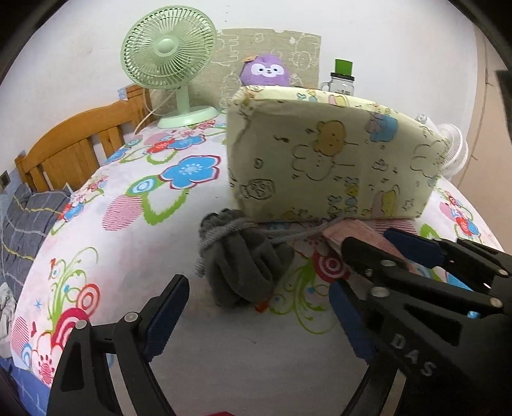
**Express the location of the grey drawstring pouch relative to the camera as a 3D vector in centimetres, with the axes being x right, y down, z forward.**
(-0.8, 2.3, 10.5)

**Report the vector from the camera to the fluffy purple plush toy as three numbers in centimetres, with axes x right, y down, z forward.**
(2.7, -42.9, 42.7)

